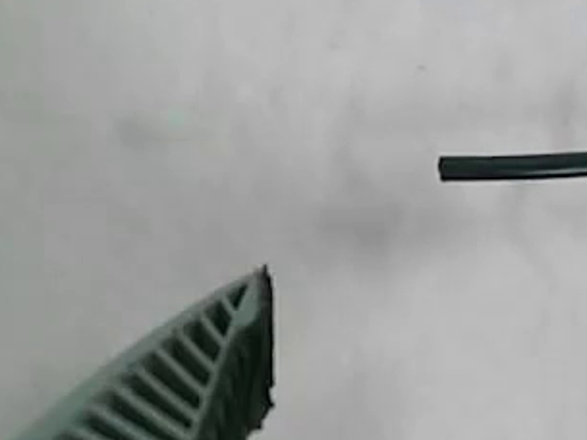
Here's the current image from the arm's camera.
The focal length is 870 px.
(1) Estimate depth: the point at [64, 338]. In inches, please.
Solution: I'd estimate 6.6 inches.
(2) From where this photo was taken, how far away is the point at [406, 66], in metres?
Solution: Depth: 0.162 metres.
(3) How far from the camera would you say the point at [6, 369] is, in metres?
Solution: 0.168 metres from the camera.
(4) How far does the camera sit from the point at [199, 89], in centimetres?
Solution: 16.7 centimetres.
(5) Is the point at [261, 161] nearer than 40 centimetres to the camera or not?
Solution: Yes
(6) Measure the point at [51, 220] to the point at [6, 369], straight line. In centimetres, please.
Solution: My estimate is 2.8 centimetres.
